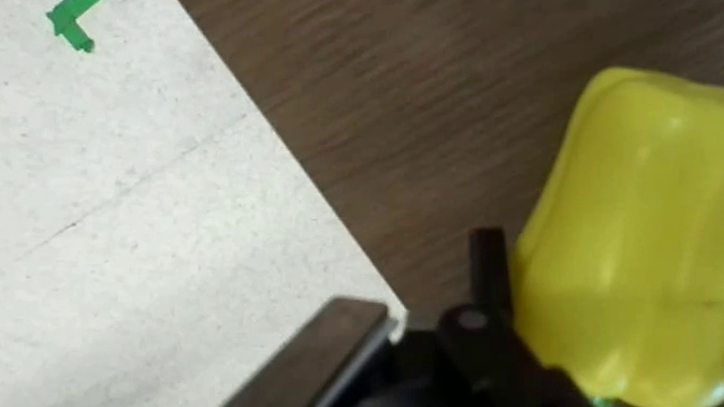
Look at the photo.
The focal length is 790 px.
What's the camera's distance to point (215, 347)? Answer: About 1042 millimeters.
Given point (698, 20) and point (365, 133), return the one farther from the camera. Answer: Point (365, 133).
Between point (481, 269) and point (47, 349), how much farther out is the latter? Answer: About 950 millimeters.
what is distance of point (183, 229) to the camera Answer: About 977 millimeters.
Between point (698, 20) and point (481, 269), what's the distance? Answer: About 74 millimeters.
